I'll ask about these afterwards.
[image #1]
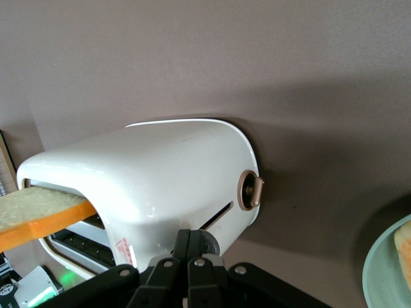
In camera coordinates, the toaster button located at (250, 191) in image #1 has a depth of 23.7 cm.
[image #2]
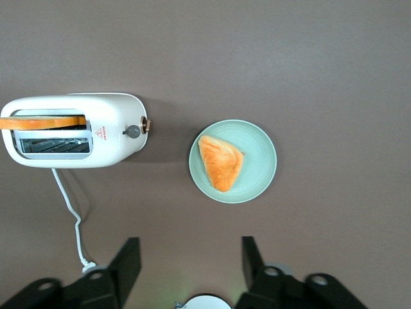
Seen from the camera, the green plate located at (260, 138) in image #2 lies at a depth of 55.9 cm.
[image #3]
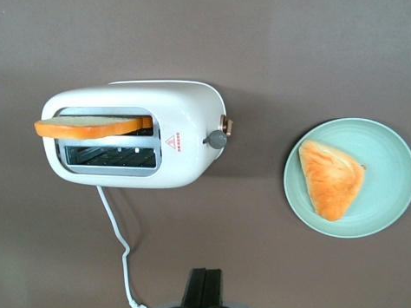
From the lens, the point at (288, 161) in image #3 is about 52.1 cm away.
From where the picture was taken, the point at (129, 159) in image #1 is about 17.7 cm away.
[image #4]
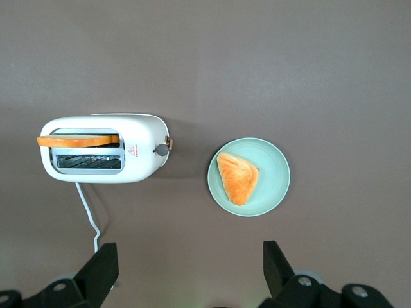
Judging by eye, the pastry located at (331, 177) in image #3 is 48.6 cm from the camera.
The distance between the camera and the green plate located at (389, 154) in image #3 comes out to 49.3 cm.
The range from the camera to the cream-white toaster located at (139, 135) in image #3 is 43.0 cm.
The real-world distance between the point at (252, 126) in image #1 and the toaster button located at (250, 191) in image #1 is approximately 7.1 cm.
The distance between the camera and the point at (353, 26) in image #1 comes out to 19.1 cm.
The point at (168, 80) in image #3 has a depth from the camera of 55.2 cm.
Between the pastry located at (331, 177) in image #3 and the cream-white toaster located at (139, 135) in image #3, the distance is 28.3 cm.
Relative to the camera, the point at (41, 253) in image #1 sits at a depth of 89.9 cm.
